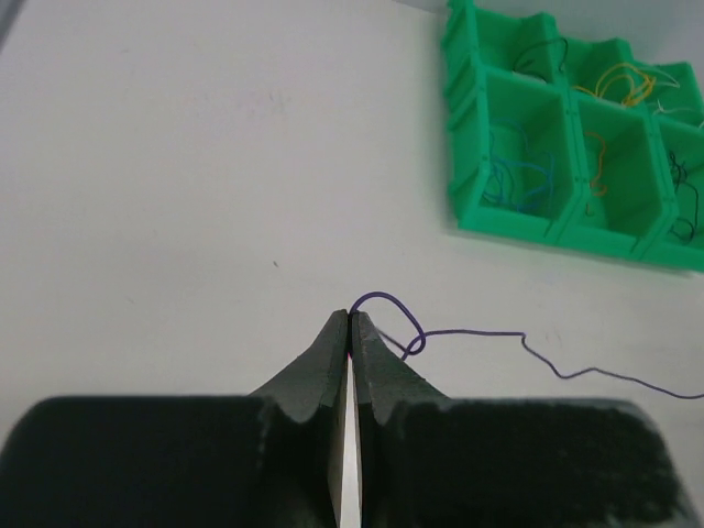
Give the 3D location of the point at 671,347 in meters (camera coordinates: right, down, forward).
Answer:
(0.382, 0.092, 0.514)

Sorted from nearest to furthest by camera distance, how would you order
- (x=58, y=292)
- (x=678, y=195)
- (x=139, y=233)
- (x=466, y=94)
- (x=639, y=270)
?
(x=58, y=292) → (x=139, y=233) → (x=466, y=94) → (x=639, y=270) → (x=678, y=195)

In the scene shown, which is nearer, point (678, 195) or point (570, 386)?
point (570, 386)

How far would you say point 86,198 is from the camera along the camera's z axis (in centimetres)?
39.2

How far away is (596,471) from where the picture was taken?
0.030 metres

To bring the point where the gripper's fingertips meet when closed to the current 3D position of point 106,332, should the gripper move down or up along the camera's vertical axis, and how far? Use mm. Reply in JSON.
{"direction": "down", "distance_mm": 34}

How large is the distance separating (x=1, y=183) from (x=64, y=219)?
0.063 meters

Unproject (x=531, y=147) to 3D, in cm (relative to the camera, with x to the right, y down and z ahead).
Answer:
(22.1, -15.3, 53.5)

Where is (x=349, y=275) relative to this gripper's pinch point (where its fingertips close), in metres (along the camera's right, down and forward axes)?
(-0.004, -0.012, 0.285)

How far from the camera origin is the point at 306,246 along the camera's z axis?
0.433m

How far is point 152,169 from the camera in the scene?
41.9cm

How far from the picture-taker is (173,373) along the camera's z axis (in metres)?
0.359

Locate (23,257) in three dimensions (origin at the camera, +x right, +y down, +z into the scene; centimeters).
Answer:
(-27.9, -1.1, 36.0)

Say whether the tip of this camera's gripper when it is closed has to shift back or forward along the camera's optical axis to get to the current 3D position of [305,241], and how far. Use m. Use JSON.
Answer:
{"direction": "forward", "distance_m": 0.285}

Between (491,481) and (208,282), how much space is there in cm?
39.1

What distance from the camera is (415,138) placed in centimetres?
52.3

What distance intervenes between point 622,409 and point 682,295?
0.655m

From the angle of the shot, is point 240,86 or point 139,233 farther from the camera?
point 240,86

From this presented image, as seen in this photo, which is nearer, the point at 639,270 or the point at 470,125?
the point at 470,125

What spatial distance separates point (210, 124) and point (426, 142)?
0.250 meters

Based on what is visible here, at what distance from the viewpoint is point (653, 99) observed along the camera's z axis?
0.631 m

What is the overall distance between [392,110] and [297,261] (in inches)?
9.38

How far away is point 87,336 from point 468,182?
38.7 cm

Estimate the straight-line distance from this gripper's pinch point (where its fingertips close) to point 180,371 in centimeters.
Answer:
26.5

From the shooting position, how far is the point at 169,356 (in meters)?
0.363

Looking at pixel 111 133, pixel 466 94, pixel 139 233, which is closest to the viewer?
pixel 139 233

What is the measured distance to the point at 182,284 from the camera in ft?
1.270
